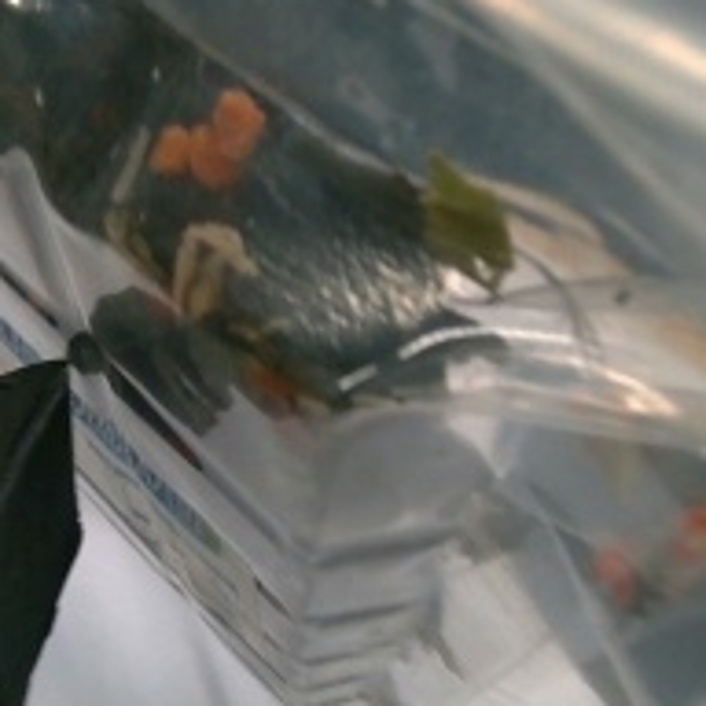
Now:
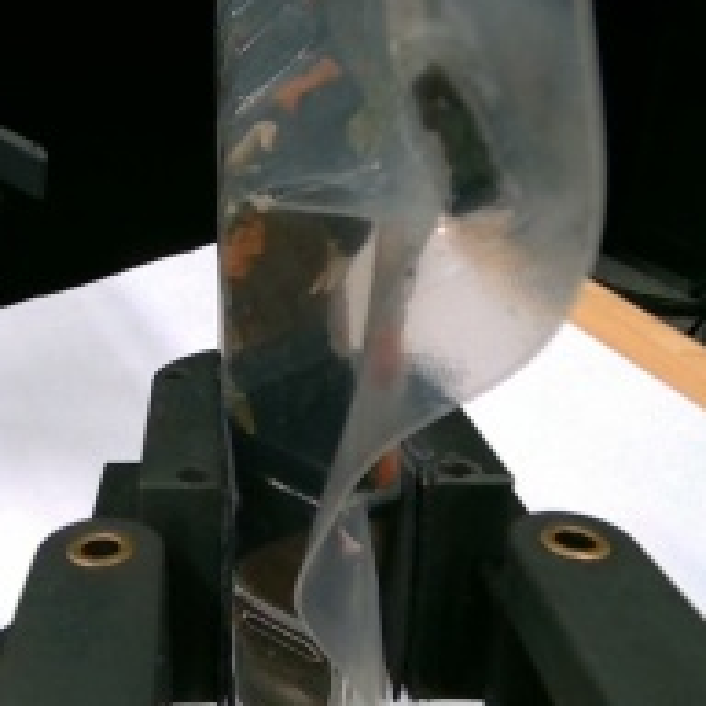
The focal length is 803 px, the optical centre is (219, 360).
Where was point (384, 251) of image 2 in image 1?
moved
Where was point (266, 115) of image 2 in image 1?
moved
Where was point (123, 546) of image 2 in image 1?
on the gripper
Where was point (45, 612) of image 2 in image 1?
on the gripper
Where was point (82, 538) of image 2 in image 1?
on the gripper
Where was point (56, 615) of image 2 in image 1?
on the gripper
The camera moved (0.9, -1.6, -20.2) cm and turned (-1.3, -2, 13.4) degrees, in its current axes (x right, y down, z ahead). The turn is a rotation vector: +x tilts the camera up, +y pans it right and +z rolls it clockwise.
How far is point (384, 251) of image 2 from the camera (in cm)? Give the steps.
In image 1: it moved, so can't triangulate
Depth ≈ 8.0 cm
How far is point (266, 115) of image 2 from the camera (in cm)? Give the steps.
In image 1: it moved, so can't triangulate
Depth ≈ 8.6 cm
